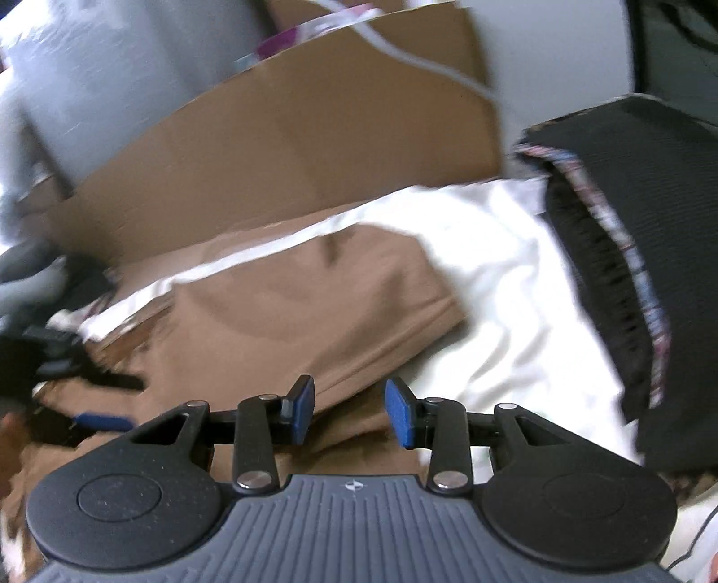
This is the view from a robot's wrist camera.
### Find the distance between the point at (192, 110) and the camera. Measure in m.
0.355

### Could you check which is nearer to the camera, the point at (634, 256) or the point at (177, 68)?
point at (634, 256)

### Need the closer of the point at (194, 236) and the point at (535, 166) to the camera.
point at (535, 166)

